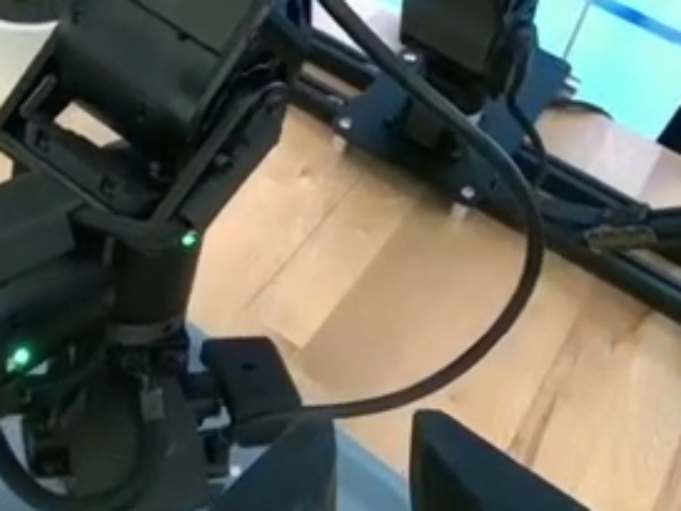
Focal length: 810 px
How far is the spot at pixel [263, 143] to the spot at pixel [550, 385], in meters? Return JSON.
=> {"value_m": 0.339}
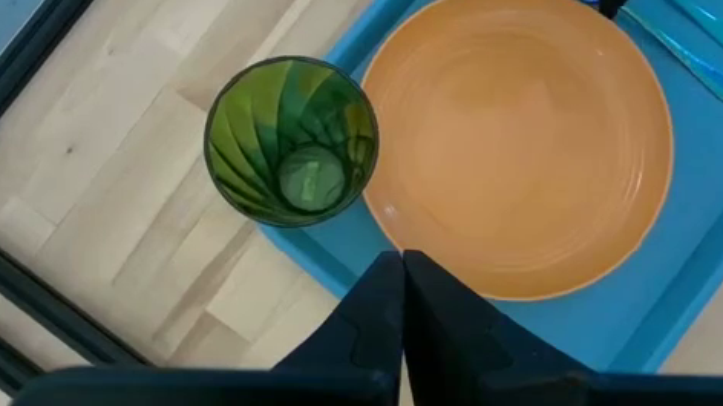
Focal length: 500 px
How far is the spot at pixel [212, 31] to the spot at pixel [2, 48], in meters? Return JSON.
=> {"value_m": 0.180}
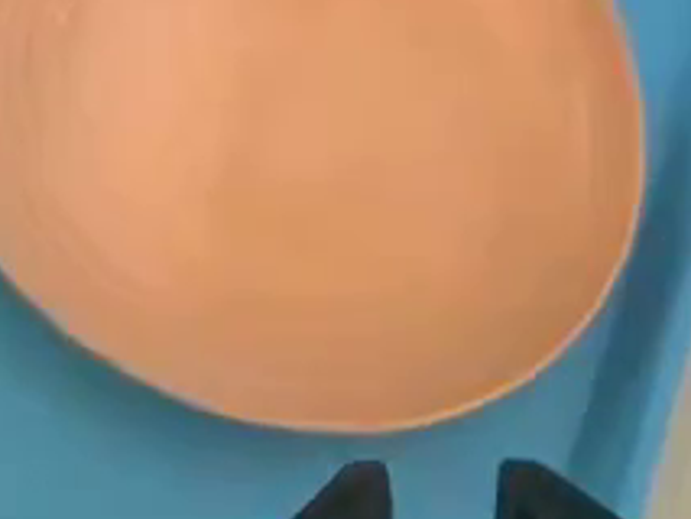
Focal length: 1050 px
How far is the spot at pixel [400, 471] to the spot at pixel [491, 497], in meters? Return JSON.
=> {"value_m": 0.034}
